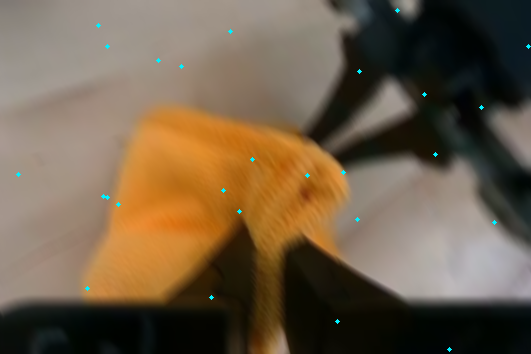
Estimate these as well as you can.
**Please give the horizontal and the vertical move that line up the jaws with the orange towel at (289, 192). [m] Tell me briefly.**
About 0.005 metres to the right and 0.019 metres up.

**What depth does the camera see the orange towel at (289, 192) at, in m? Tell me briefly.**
It's 0.093 metres away.

